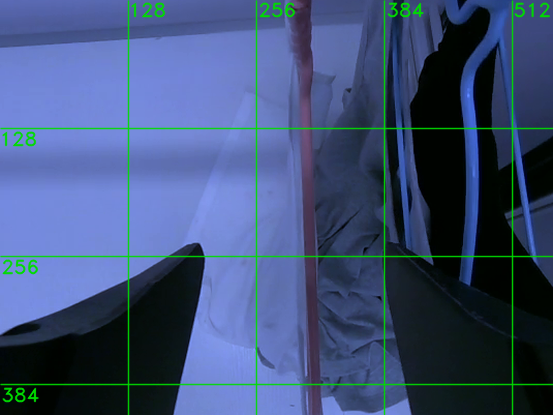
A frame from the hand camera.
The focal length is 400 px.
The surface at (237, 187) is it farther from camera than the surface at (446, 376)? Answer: yes
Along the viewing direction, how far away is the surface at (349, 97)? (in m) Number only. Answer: 0.371
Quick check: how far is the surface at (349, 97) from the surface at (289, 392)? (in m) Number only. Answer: 0.357
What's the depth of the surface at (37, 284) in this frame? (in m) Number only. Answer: 0.549
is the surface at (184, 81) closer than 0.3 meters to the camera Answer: no
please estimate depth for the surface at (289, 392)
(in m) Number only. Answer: 0.497
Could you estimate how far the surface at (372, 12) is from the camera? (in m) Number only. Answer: 0.256
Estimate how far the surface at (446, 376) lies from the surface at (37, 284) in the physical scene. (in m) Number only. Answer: 0.585
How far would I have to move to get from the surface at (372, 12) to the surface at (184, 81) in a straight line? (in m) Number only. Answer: 0.397
